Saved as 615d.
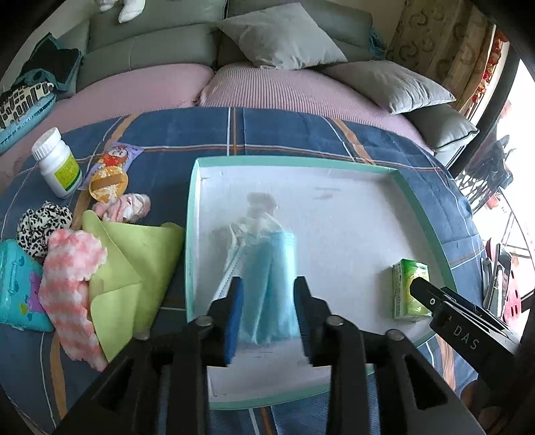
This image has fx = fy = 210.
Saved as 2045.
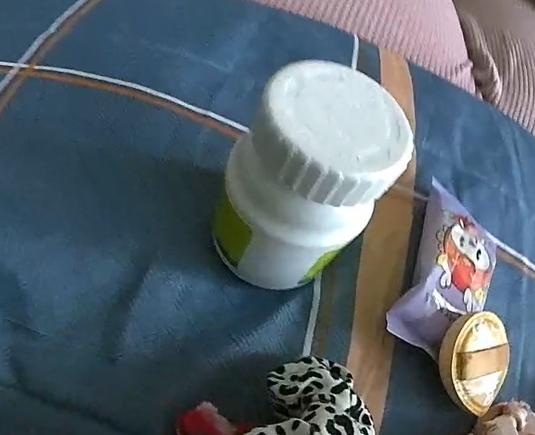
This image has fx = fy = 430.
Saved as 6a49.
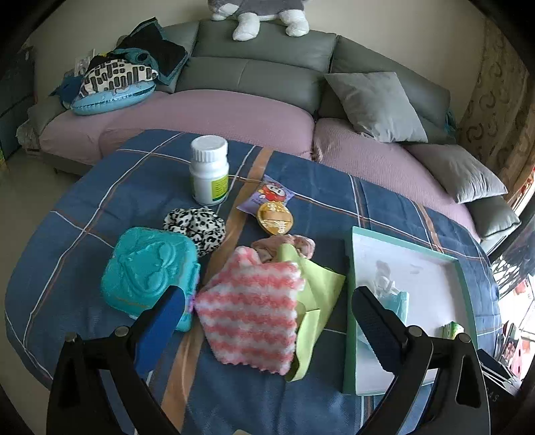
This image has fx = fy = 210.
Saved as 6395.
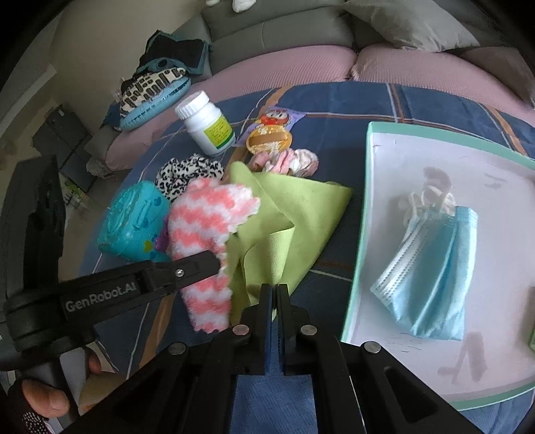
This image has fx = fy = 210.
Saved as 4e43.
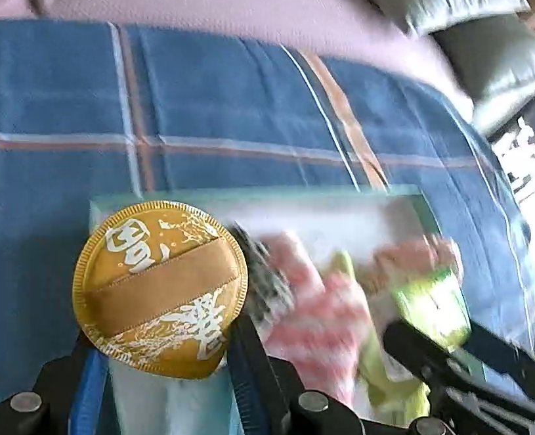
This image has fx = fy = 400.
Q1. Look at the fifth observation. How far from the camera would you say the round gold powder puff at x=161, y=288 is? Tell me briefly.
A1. Somewhere near 9.9 centimeters.

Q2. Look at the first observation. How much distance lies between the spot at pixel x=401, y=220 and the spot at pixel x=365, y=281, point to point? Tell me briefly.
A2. 12.1 centimeters or so.

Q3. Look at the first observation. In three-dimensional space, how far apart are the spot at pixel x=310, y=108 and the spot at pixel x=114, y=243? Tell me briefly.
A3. Best guess: 46.4 centimeters.

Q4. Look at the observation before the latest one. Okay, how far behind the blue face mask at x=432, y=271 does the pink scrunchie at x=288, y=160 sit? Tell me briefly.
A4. By about 6.6 centimeters.

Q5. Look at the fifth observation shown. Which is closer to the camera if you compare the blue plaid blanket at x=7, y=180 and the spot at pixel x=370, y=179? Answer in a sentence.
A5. I'd say the blue plaid blanket at x=7, y=180.

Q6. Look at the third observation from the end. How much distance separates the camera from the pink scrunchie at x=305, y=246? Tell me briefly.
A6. About 23.2 centimeters.

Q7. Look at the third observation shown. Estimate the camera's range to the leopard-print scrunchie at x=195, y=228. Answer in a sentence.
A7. I'd estimate 21.6 centimeters.

